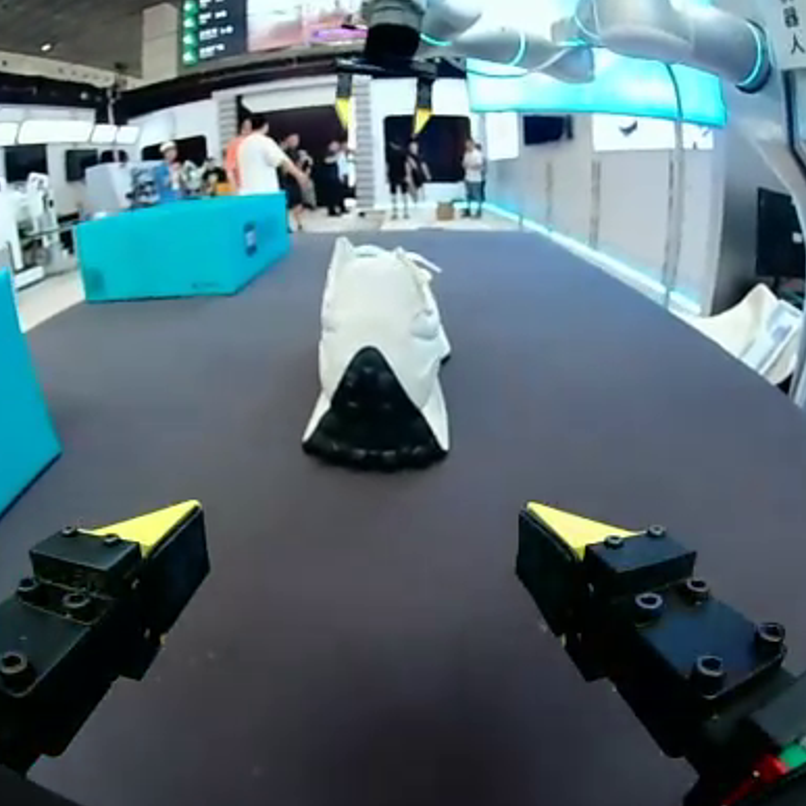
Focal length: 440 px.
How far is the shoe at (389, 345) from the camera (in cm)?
26.0
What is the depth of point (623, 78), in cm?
116.2
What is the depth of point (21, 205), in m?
4.492
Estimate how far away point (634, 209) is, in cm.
363.8
